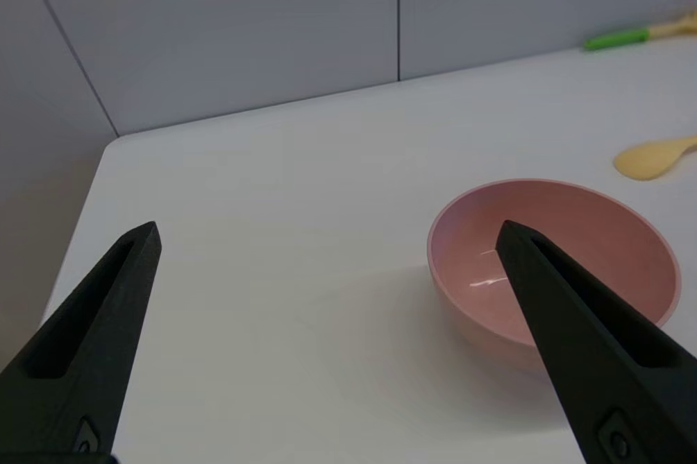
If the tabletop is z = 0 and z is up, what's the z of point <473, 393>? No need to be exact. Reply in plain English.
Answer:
Point <473, 393> is 0in above the tabletop.
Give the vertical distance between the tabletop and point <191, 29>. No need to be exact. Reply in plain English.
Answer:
Measured up from the tabletop, point <191, 29> is at 5in.
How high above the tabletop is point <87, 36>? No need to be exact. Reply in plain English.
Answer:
Relative to the tabletop, the height of point <87, 36> is 5in.
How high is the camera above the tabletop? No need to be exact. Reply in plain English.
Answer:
The lens's height over the tabletop is 12in.
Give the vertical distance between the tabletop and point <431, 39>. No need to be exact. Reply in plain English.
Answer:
Measured up from the tabletop, point <431, 39> is at 2in.
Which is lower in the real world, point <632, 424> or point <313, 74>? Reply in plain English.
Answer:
Of point <632, 424> and point <313, 74>, point <313, 74> is lower.
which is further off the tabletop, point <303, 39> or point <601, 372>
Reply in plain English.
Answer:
The one that's higher is point <601, 372>.
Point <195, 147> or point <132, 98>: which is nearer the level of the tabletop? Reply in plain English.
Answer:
Of point <195, 147> and point <132, 98>, point <195, 147> is lower.
